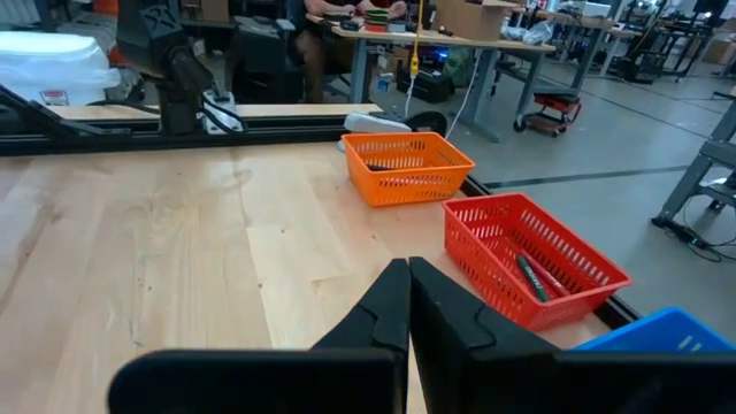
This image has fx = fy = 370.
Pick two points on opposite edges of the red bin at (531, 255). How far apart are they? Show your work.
Real size ≈ 16.6 cm
Edge pixels: (445, 202), (589, 313)
Apparent size = √((589 - 445)² + (313 - 202)²) = 182 px
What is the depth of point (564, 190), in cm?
249.4
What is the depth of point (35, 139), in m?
0.468
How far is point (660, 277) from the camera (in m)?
1.828
